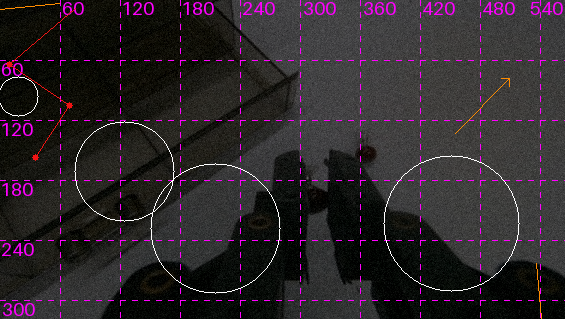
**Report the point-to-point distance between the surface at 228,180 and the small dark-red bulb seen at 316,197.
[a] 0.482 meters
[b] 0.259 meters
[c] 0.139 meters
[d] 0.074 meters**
d

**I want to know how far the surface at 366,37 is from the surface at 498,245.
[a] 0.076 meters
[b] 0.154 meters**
b

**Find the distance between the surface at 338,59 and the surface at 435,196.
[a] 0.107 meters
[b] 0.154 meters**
a

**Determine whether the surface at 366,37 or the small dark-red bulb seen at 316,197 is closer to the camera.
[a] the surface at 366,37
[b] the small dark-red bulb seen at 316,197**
b

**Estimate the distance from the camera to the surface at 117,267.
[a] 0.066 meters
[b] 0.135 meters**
b

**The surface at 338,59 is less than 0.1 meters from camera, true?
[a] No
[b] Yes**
a

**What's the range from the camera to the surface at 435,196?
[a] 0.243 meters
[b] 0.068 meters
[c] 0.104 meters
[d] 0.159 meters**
d

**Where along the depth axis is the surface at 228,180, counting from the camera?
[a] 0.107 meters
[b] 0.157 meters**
b

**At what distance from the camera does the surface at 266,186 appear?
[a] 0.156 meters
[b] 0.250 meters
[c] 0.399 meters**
a

